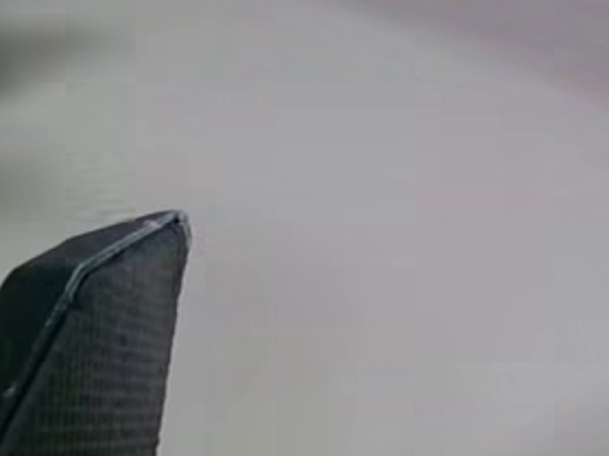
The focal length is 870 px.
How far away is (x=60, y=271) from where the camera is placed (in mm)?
77

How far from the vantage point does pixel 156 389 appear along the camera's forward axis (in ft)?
0.304

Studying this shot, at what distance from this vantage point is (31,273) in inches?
3.05

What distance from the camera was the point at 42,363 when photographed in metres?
0.068

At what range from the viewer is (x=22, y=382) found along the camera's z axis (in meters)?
0.067
